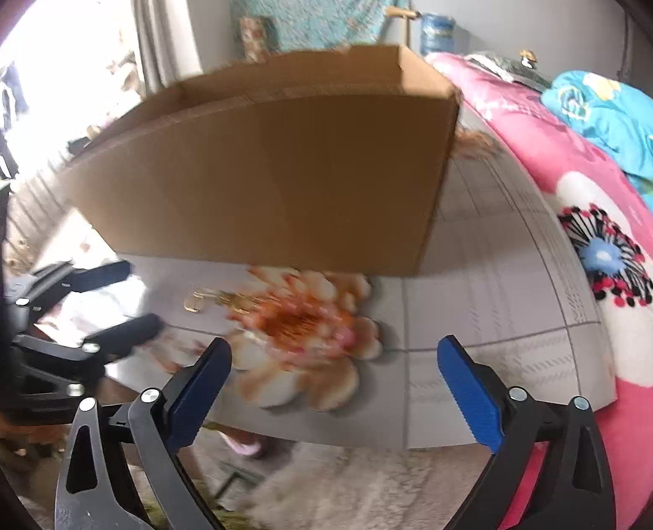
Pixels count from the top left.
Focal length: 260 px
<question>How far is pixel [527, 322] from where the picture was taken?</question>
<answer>10.4 centimetres.</answer>
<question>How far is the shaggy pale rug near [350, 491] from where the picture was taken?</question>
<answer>8.5 centimetres.</answer>
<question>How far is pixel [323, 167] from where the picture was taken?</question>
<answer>9.3 centimetres.</answer>
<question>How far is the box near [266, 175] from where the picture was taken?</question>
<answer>10.0 centimetres.</answer>
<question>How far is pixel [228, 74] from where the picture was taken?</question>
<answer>22.0 centimetres.</answer>
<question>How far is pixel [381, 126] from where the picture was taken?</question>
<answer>7.4 centimetres.</answer>
